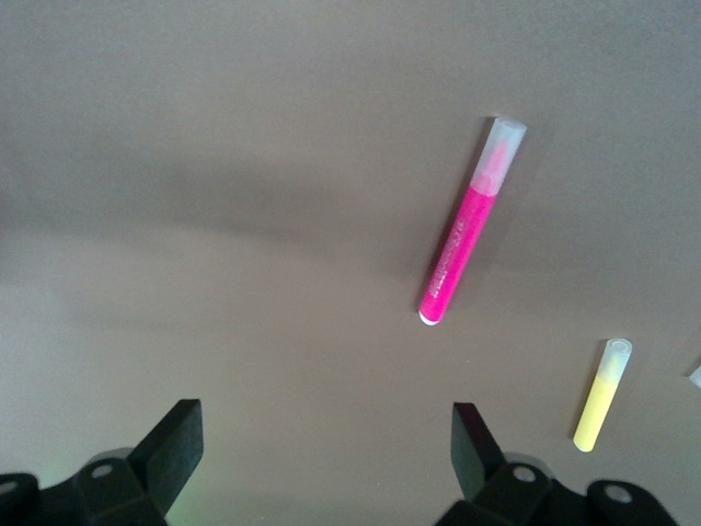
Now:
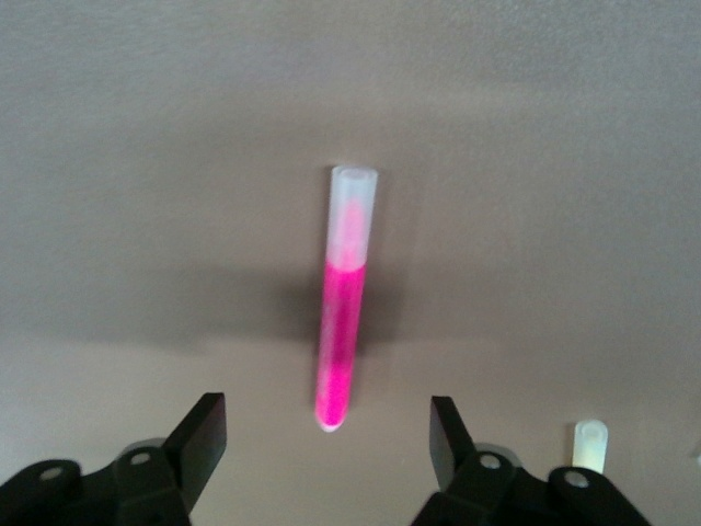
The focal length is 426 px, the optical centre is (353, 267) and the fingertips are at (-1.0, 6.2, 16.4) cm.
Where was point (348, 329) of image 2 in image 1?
[469, 243]
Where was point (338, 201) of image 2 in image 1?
[496, 142]
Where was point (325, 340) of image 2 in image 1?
[451, 250]
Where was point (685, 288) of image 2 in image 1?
out of view
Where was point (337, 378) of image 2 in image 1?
[447, 284]
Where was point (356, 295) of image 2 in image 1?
[484, 216]
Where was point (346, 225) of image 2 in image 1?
[495, 161]
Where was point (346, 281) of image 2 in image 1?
[483, 203]
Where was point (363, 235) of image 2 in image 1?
[503, 170]
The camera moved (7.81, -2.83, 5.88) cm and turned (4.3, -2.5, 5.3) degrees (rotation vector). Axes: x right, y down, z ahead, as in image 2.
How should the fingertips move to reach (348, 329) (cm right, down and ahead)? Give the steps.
In image 1: (469, 243)
Lens distortion: small
Without the rotation = (469, 243) rotated by (-4.3, 2.5, -5.3) degrees = (488, 263)
Shift in x = 488 - 348 = 140 px
Pixels from centre = 488 - 353 = 135 px
Depth = (focal length × move right - pixels from centre × move ahead) / shift = (426 × 7.81 - 135 × 5.88) / 140 = (3327.06 - 793.8) / 140 = 2533.26 / 140 = 18.1 cm
Right of the camera = (x - centre x) × depth / focal length = (348 - 353) × 18.1 / 426 = -0.2 cm
Down from the camera = (y - centre y) × depth / focal length = (329 - 267) × 18.1 / 426 = 2.6 cm
Offset = (right, down, depth) - fingertips = (-0.2, 2.6, 18.1) - (-1.0, 6.2, 16.4) = (0.8, -3.6, 1.7) cm
If I closed now, would that point be between the fingertips? no
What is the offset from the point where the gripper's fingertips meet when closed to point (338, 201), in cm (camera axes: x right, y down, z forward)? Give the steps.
In image 1: (496, 142)
Lens distortion: small
Without the rotation = (496, 142) rotated by (-4.3, 2.5, -5.3) degrees = (503, 161)
Shift in x = 503 - 338 = 165 px
Pixels from centre = 503 - 353 = 150 px
Depth = (focal length × move right - pixels from centre × move ahead) / shift = (426 × 7.81 - 150 × 5.88) / 165 = (3327.06 - 882) / 165 = 2445.06 / 165 = 14.8 cm
Right of the camera = (x - centre x) × depth / focal length = (338 - 353) × 14.8 / 426 = -0.5 cm
Down from the camera = (y - centre y) × depth / focal length = (201 - 267) × 14.8 / 426 = -2.3 cm
Offset = (right, down, depth) - fingertips = (-0.5, -2.3, 14.8) - (-1.0, 6.2, 16.4) = (0.5, -8.5, -1.6) cm
If I closed now, would that point be between the fingertips? no
